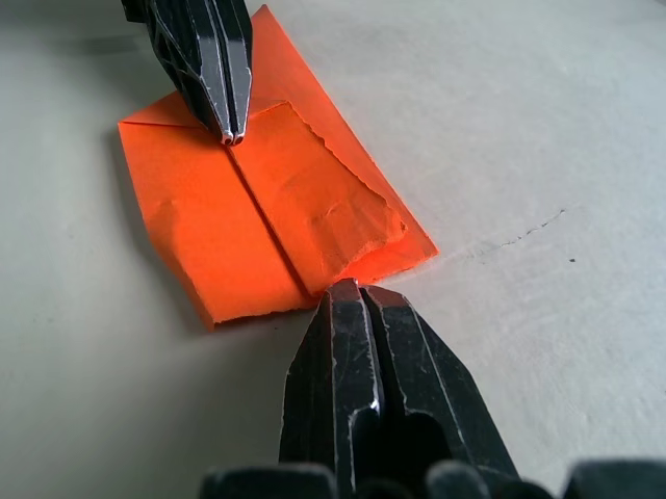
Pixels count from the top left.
camera to point x=465, y=97 distance pls
In metres, please.
about 0.164 m
What's the range from the camera to point x=49, y=242 in metres?
about 0.113 m
what depth is point x=185, y=30 at
In metres, please.
about 0.124 m
In this picture, how far from the camera is point x=507, y=76 in metres?
about 0.176 m
ok so point x=354, y=139 and point x=501, y=305, which one is further away from the camera in this shot
point x=354, y=139
Tell me how far into the scene point x=333, y=374 sits, measured from the camera. In metres, please.
about 0.063 m
